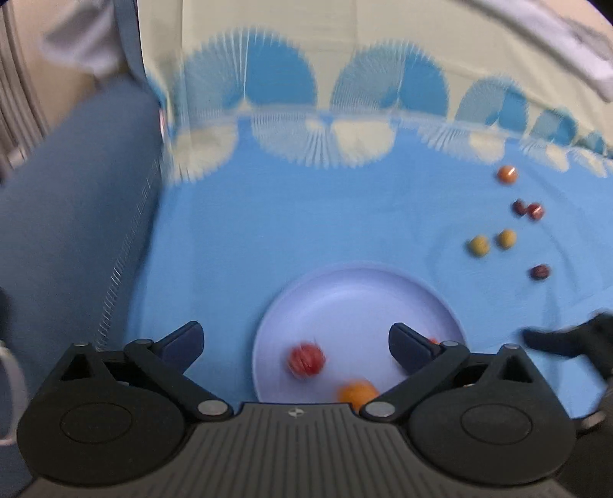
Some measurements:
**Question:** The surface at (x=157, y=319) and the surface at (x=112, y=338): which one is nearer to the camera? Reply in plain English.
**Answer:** Should be the surface at (x=112, y=338).

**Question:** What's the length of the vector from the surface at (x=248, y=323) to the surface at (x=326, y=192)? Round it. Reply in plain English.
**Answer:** Roughly 9in.

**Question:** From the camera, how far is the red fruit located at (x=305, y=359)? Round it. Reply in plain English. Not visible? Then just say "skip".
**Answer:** Approximately 9in.

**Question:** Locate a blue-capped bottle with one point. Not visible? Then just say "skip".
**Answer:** skip

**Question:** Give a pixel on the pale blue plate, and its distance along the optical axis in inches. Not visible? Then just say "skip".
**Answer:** (x=356, y=303), 11in

